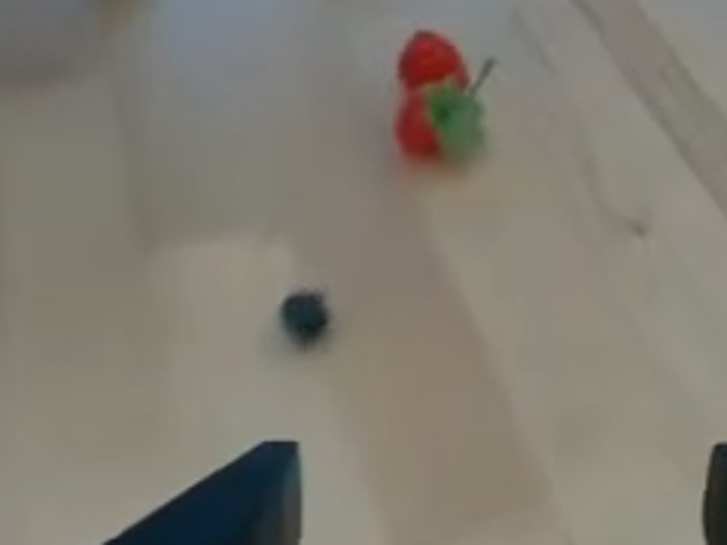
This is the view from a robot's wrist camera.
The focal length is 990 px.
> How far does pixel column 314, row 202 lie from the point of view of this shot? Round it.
roughly 13 inches
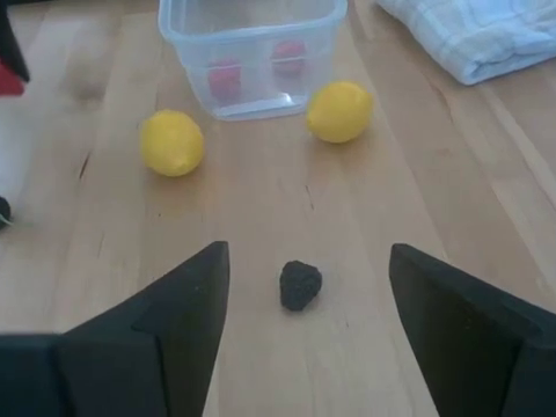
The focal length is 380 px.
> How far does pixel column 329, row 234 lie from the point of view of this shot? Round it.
roughly 9 inches
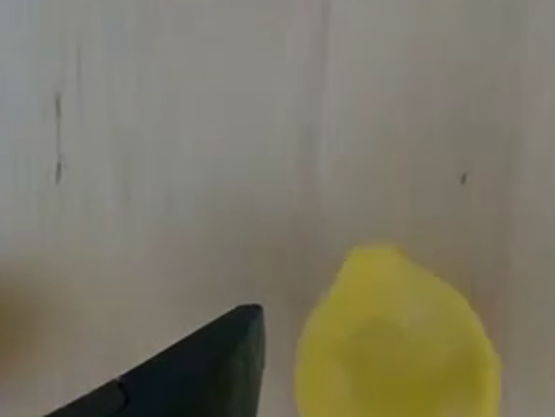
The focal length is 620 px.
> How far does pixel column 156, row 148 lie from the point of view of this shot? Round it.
roughly 6 inches
